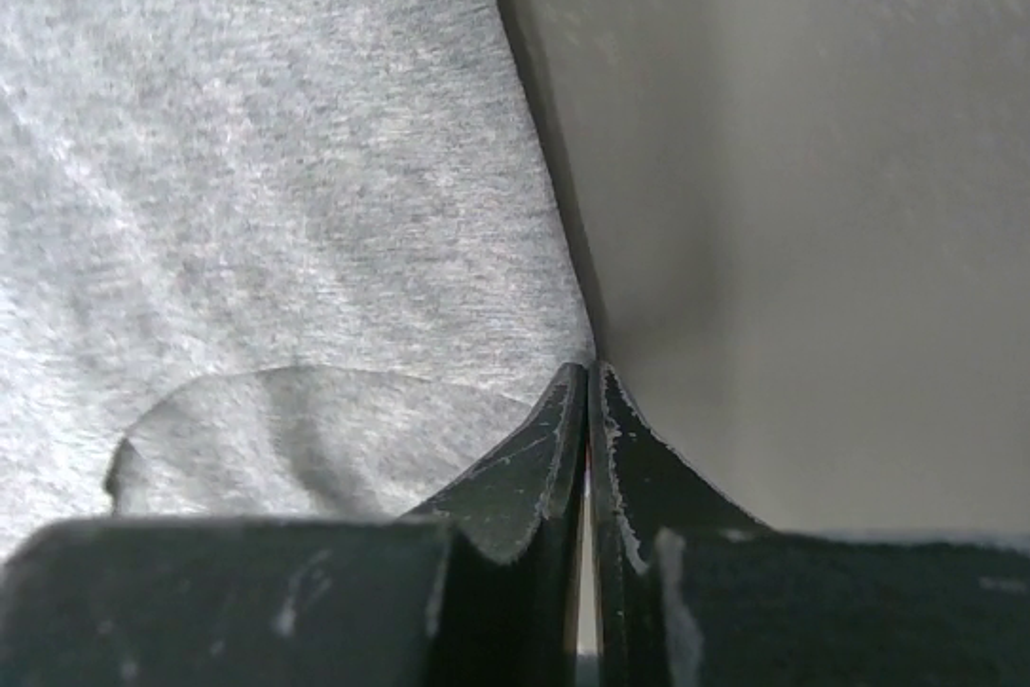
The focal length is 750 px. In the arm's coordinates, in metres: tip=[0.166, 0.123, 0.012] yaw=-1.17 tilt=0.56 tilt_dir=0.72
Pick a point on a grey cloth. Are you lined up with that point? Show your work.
Grey cloth: at (289, 289)
Spot straight below the gripper: (588, 376)
Gap right in the picture ≈ -0.060 m
Gap up in the picture ≈ 0.016 m
Picture right, in the arm's axes = (cos(yaw), sin(yaw)) = (cos(-1.17), sin(-1.17)) = (0.390, -0.921)
Picture up, in the arm's axes = (-sin(yaw), cos(yaw)) = (0.921, 0.390)
Move = gap right × picture right + gap up × picture up = -0.060 × (0.390, -0.921) + 0.016 × (0.921, 0.390) = (-0.009, 0.062) m
Goal = tip + move = (0.166, 0.123) + (-0.009, 0.062) = (0.157, 0.185) m
Length of the move = √((-0.009)² + 0.062²) = 0.063 m
Lined up (within 0.02 m)? 0.063 ≥ 0.02, so no
